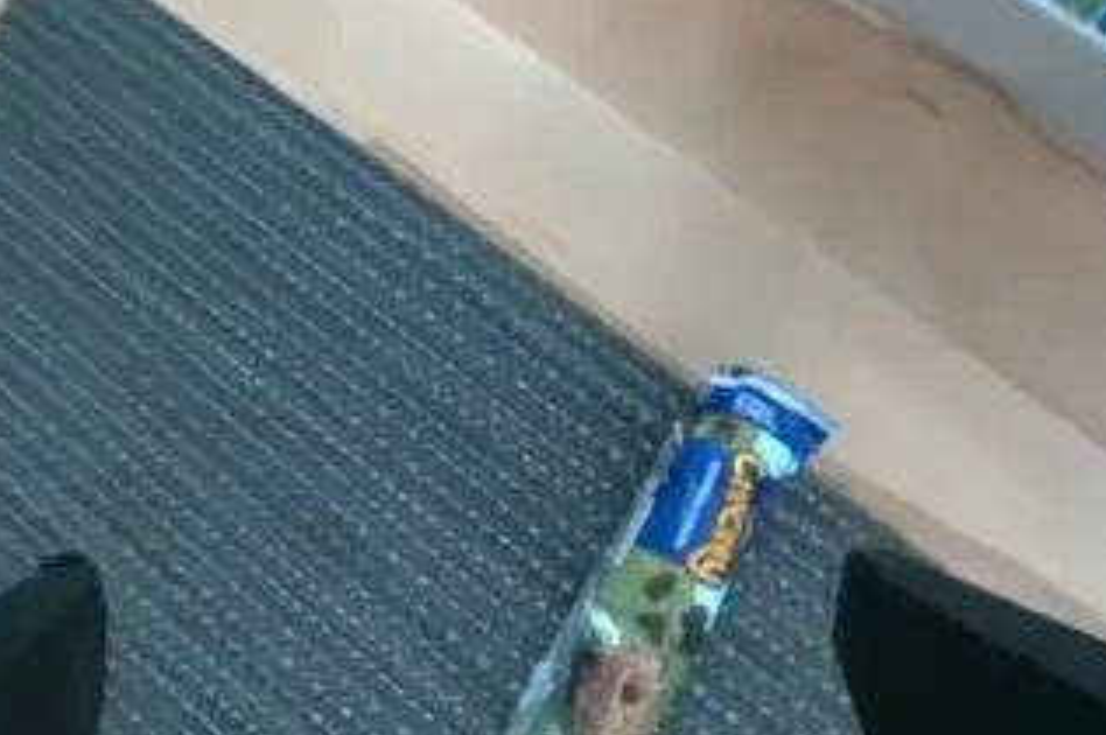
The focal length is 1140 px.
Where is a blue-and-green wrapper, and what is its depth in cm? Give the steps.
Location: (607, 677)
Endpoints: (585, 588), (699, 649)
Apparent size = √((699 − 585)² + (649 − 588)²) = 129 px
Real size ≈ 3.1 cm
Depth = focal length × real size / apparent size = 1140 × 3.1 / 129 = 27.4 cm
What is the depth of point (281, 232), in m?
0.326
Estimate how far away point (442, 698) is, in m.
0.308
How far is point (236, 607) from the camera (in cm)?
32.4
